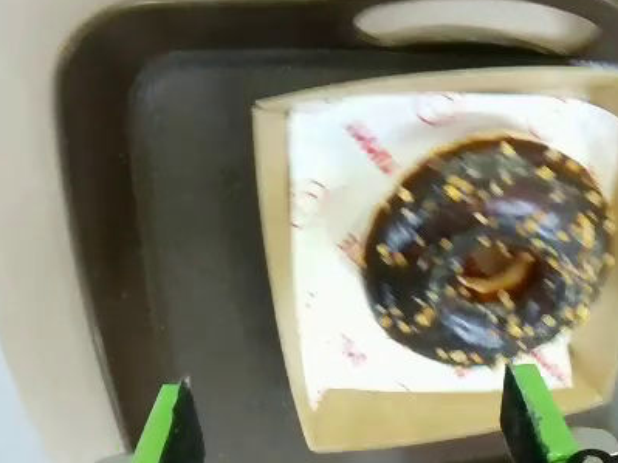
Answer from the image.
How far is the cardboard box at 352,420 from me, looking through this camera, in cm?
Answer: 22.4
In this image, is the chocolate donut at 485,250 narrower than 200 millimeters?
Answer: yes
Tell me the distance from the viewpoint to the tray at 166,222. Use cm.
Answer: 20.9
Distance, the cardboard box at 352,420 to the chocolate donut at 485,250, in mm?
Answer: 95
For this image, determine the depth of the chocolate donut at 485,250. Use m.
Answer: 0.189
